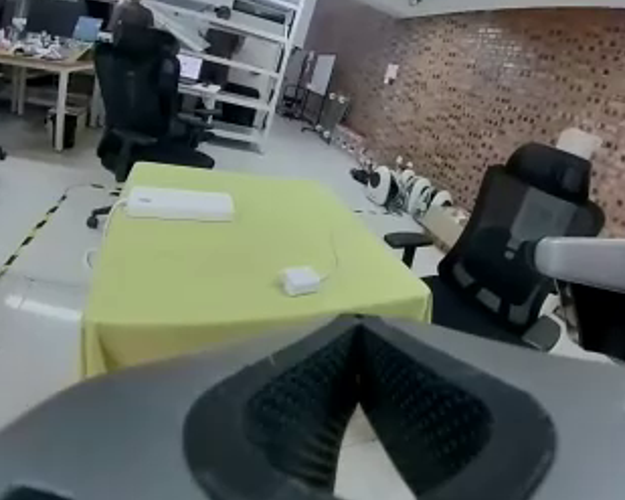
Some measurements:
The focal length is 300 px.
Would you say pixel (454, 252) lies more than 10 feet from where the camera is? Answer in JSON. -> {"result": false}
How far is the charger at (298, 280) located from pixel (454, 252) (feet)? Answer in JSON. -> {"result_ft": 3.1}
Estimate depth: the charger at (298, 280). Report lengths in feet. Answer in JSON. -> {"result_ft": 1.8}
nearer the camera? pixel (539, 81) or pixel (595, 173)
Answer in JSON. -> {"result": "pixel (595, 173)"}
